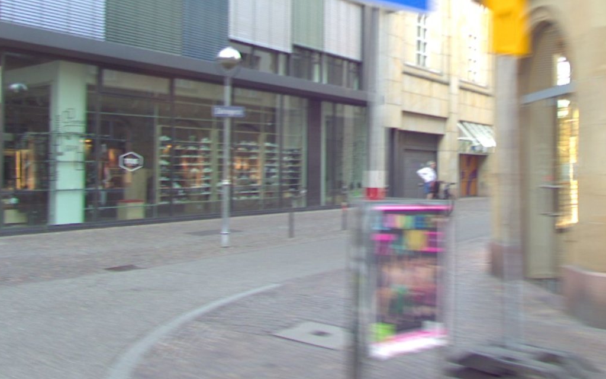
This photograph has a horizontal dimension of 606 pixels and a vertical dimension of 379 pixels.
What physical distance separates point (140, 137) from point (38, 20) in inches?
443

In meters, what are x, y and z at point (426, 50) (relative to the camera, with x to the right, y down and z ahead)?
(5.67, -6.22, 26.36)

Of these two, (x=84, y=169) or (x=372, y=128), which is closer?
(x=84, y=169)

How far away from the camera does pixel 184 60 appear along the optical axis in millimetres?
15135

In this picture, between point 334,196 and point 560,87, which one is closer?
point 560,87

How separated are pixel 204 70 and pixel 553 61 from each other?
10288 millimetres

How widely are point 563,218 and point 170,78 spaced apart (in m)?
11.2

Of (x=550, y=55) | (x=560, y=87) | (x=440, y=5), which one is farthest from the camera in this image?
(x=550, y=55)

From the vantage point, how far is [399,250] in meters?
10.8

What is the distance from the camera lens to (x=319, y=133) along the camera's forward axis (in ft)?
66.4

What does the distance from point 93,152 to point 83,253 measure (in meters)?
4.54

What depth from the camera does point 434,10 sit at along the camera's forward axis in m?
3.51

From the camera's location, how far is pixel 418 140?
87.4 feet

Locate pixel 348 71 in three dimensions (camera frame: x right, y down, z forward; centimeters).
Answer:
(181, -453, 2310)

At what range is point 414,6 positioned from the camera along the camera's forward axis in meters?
3.41

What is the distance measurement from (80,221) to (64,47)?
3.98m

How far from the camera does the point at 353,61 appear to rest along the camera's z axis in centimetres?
2134

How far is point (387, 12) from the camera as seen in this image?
3453mm

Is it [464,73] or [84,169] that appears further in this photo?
[464,73]

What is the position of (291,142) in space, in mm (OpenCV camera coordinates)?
(-346, -1573, 20385)

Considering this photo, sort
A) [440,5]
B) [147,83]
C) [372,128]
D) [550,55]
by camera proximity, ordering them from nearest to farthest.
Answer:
[440,5]
[550,55]
[147,83]
[372,128]

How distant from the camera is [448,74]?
27.6 meters

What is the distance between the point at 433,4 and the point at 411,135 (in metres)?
23.1
